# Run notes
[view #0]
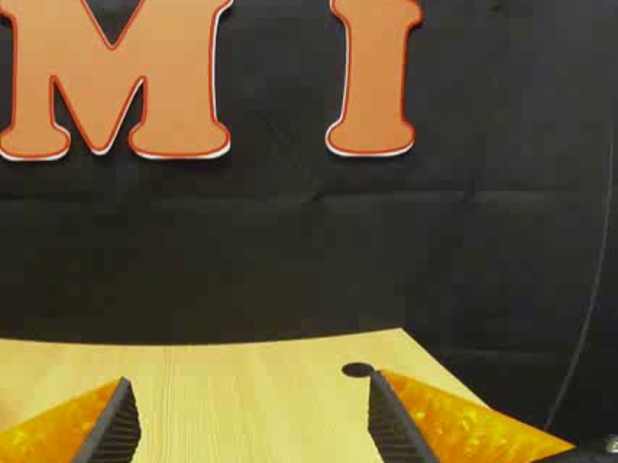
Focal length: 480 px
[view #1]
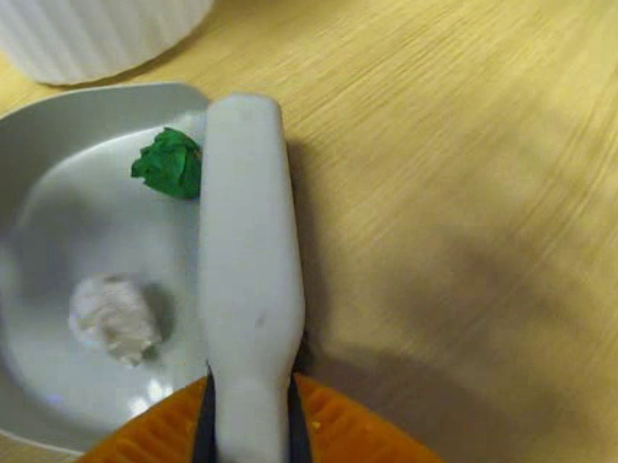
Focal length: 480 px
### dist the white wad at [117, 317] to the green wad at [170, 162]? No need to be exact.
My estimate is 0.08 metres.

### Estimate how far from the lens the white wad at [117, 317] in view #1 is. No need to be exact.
It's 0.18 metres away.

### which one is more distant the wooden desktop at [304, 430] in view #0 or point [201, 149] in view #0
It's point [201, 149] in view #0.

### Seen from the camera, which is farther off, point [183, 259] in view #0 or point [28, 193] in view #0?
Point [183, 259] in view #0 is more distant.

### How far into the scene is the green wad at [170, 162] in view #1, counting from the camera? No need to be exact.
It's about 0.19 metres away.

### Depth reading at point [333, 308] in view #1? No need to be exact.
I'd say 0.19 metres.

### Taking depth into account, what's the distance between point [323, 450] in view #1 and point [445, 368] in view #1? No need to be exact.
Best guess: 0.09 metres.

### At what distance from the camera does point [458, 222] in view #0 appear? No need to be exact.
About 0.82 metres.

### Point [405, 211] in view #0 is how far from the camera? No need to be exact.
Maybe 0.78 metres.

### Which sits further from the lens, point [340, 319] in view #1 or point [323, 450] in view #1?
That's point [340, 319] in view #1.

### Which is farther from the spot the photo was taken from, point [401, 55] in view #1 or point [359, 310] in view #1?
Farther: point [401, 55] in view #1

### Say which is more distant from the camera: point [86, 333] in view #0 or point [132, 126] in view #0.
It would be point [86, 333] in view #0.

